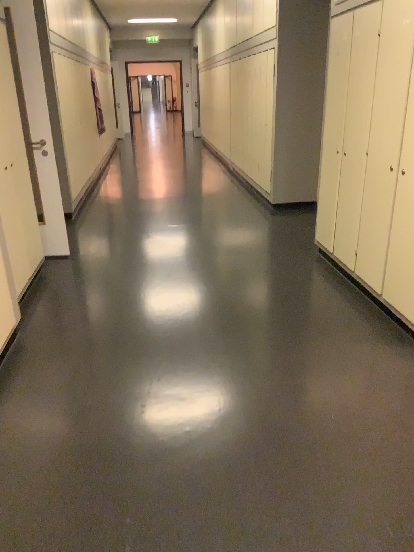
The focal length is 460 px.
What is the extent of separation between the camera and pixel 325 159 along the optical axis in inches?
138

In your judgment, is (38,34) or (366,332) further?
(38,34)

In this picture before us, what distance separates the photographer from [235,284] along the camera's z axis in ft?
11.3

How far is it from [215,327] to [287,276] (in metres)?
0.98

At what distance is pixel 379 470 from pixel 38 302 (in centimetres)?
242

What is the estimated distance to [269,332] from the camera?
9.10 feet

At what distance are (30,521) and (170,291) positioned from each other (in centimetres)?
197

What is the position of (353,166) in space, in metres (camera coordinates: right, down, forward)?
(1.02, -0.72, 3.16)

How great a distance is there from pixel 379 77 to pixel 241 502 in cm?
240

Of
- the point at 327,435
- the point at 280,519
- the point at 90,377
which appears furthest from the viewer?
the point at 90,377

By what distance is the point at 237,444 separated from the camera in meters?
1.91

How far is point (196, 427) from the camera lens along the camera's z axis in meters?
2.01

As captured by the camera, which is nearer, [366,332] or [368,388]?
[368,388]

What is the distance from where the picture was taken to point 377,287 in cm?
291

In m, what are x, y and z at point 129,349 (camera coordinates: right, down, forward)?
(-0.44, 0.46, 2.64)

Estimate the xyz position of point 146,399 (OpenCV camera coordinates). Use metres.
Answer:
(-0.29, 0.62, 2.20)

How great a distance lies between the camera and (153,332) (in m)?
2.82

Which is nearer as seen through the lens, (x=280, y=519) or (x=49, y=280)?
(x=280, y=519)

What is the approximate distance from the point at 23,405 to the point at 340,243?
243cm

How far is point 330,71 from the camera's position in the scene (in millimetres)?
3340

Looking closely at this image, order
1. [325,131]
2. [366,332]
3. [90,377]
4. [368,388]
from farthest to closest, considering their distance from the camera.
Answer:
[325,131]
[366,332]
[90,377]
[368,388]

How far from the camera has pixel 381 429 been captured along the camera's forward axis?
1965 millimetres

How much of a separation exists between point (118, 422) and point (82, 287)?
163cm
